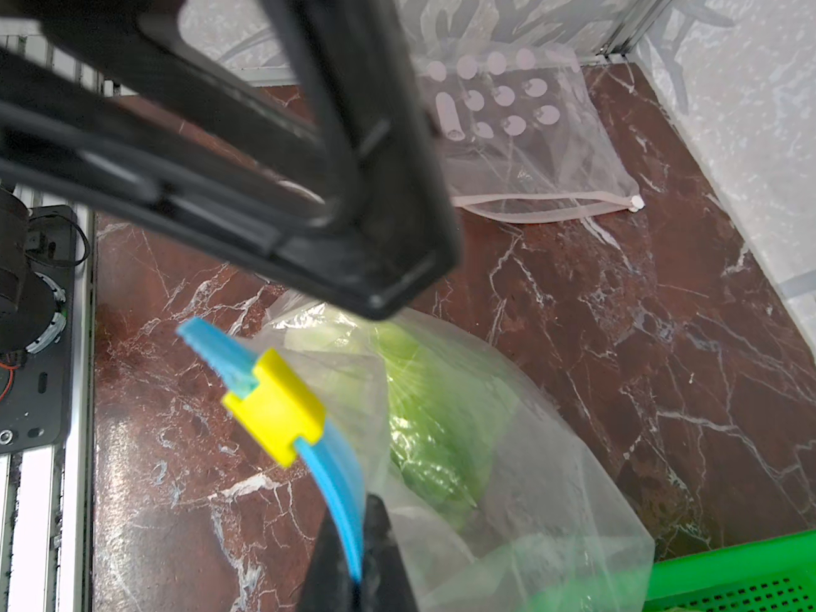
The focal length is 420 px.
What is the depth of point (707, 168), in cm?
54.0
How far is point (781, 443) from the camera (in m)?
0.41
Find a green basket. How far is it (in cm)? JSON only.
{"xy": [793, 591], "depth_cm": 35.3}
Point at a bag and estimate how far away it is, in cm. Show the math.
Position in the image: (530, 163)
Edge pixels: (504, 45), (552, 221)
Size in the image = √((552 - 504)² + (221 - 45)²) = 182 px
Physical size ≈ 21.7 cm
Depth = focal length × physical size / size in the image = 420 × 21.7 / 182 = 50.1 cm
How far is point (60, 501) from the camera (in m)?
0.32
